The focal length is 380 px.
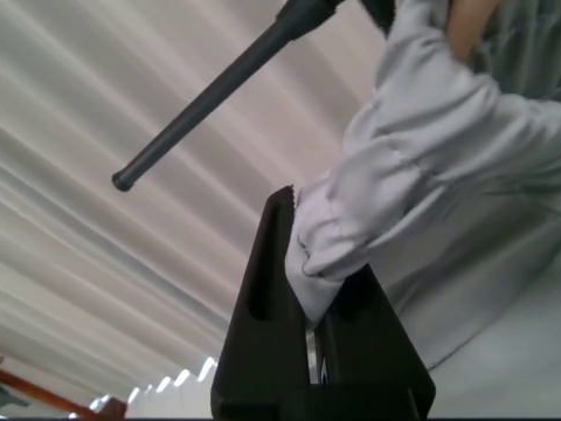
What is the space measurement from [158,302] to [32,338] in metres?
0.982

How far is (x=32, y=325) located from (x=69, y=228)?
917mm

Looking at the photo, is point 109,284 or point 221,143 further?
point 109,284

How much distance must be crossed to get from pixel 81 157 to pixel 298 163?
0.769 metres

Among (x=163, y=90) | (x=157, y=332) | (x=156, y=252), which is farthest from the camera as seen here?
(x=157, y=332)

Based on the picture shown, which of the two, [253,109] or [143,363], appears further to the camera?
[143,363]

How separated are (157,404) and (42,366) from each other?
0.808 meters

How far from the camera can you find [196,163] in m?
1.279

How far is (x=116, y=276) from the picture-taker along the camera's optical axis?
170.5cm

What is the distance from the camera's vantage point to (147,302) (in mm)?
1804

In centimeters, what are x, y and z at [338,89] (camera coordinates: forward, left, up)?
(109.9, -16.4, 34.9)

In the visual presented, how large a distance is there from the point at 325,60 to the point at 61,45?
75.7 cm

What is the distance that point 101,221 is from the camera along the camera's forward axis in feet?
4.928

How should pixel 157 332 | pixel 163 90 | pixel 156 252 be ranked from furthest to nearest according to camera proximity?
pixel 157 332
pixel 156 252
pixel 163 90

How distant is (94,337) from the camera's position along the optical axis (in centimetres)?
205.5

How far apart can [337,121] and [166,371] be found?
1.836m

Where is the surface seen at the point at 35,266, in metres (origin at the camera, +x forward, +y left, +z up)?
(1.719, 1.152, -0.261)

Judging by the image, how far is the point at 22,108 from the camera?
1202mm

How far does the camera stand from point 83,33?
3.397ft

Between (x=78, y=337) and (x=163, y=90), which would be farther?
(x=78, y=337)

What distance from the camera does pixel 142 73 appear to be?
1.100m

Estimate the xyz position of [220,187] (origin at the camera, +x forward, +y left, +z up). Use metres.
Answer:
(1.331, 0.214, 0.081)

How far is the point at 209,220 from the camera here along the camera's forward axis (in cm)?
143.9
